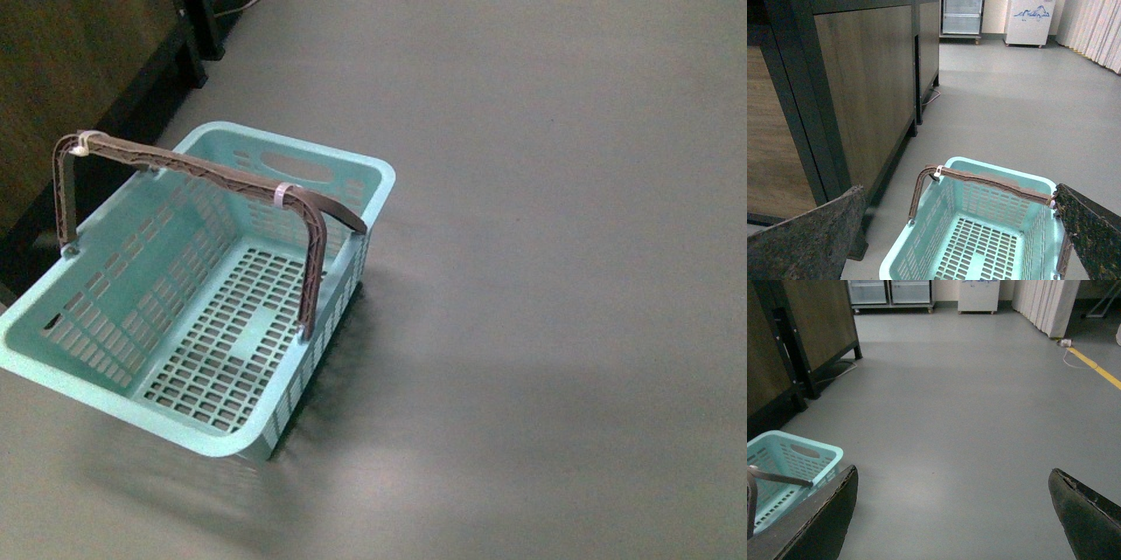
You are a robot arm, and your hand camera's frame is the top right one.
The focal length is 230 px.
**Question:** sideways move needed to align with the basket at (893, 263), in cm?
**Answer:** 7.7 cm to the left

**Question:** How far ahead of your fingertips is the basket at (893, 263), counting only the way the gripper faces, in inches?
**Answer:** ~6.2 in

